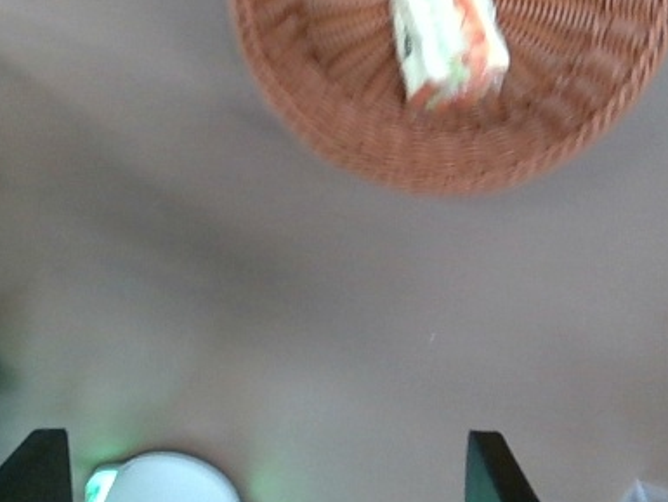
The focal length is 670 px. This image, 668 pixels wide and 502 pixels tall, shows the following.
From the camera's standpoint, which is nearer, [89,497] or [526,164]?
[526,164]

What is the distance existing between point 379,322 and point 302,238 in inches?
4.20

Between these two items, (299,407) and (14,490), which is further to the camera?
(299,407)

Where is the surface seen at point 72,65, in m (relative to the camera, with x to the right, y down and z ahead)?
(-0.211, -0.150, 0.532)

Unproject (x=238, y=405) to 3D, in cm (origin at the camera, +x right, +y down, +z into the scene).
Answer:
(-9.6, 15.5, 68.2)

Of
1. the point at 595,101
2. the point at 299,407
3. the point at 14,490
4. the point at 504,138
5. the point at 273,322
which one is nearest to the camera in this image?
the point at 14,490

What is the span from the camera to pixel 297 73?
48.6cm

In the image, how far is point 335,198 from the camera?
56.5cm

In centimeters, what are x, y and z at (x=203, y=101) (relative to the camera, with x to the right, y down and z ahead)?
(-10.5, -12.0, 53.6)

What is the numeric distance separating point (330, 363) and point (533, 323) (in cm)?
19.1

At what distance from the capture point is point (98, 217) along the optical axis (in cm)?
59.6

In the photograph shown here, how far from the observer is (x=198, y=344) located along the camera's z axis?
65.1 centimetres

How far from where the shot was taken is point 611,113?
0.460m

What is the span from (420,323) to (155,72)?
316 millimetres

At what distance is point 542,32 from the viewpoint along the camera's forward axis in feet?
1.577

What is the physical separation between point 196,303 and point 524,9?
37.7cm

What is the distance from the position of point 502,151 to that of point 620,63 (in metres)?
0.098

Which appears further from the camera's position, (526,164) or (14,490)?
(526,164)

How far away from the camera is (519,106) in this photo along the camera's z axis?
50.1cm

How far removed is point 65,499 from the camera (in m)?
0.152

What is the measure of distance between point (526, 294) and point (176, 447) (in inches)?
15.61

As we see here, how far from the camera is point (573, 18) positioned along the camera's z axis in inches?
18.62

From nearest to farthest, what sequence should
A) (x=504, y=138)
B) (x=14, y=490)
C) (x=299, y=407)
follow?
(x=14, y=490), (x=504, y=138), (x=299, y=407)
